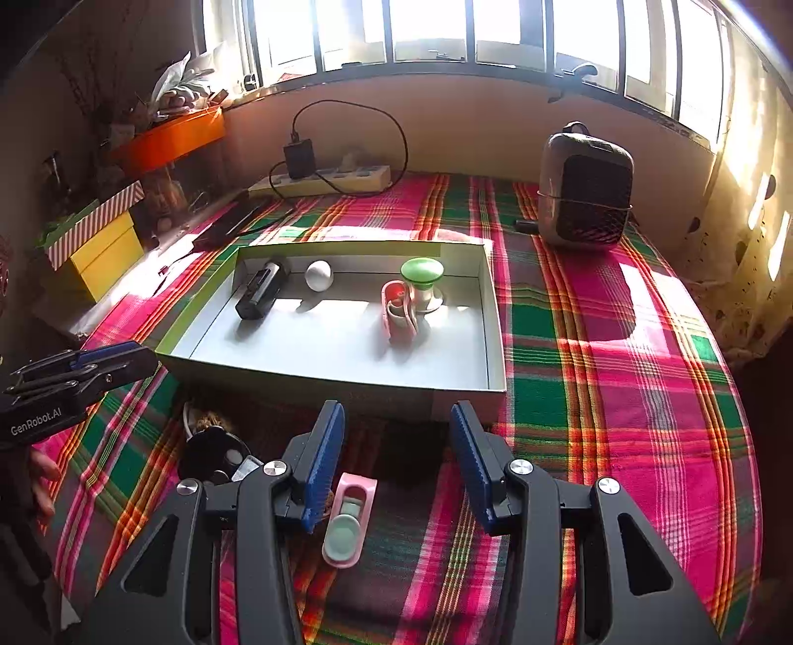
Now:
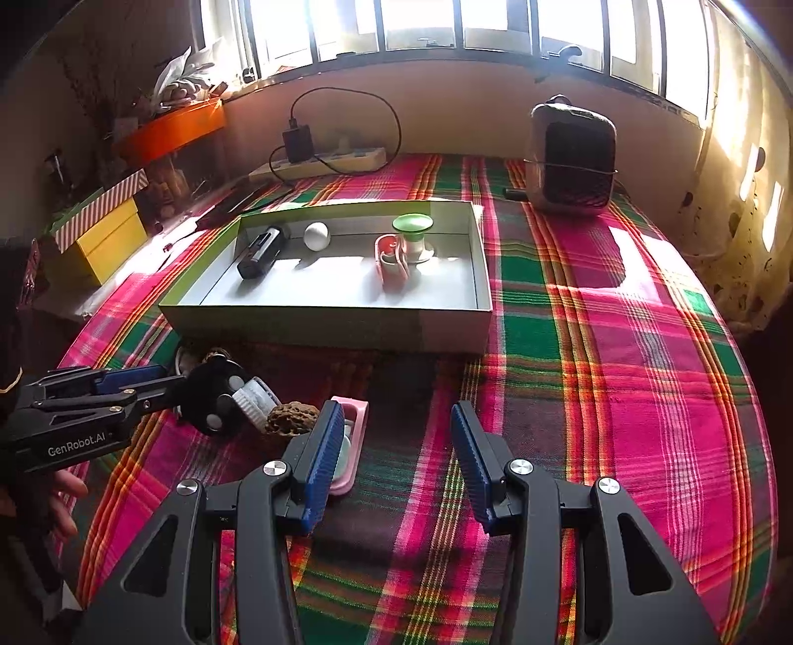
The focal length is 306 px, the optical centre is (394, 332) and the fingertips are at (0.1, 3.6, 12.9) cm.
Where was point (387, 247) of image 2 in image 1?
[394, 296]
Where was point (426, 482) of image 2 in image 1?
[432, 553]
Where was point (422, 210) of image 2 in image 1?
[431, 252]
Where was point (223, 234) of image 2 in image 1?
[221, 266]
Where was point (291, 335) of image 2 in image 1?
[292, 395]
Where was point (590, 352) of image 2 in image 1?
[597, 416]
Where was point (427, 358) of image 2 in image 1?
[435, 427]
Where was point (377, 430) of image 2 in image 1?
[385, 507]
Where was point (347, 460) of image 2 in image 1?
[355, 539]
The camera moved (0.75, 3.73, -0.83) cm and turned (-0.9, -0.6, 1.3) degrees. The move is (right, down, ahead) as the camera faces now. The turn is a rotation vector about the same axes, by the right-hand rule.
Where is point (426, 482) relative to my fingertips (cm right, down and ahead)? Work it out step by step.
Match in image 1: (432, 553)
Lens distortion: too large to triangulate
Depth by eye ~ 13.2 cm
Right of the camera ~ 1.5 cm
Down from the camera ~ 7.1 cm
Offset = (right, down, depth) - fingertips = (1.5, 7.1, 13.2) - (0.1, 3.6, 12.9) = (1.4, 3.5, 0.3) cm
Between the fingers? no
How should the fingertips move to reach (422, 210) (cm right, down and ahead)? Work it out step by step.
Match in image 1: (431, 252)
Lens distortion: too large to triangulate
Depth by eye ~ 26.4 cm
Right of the camera ~ 2.6 cm
Down from the camera ~ -11.3 cm
Offset = (right, down, depth) - fingertips = (2.6, -11.3, 26.4) - (0.1, 3.6, 12.9) = (2.5, -14.9, 13.5) cm
Between the fingers? no
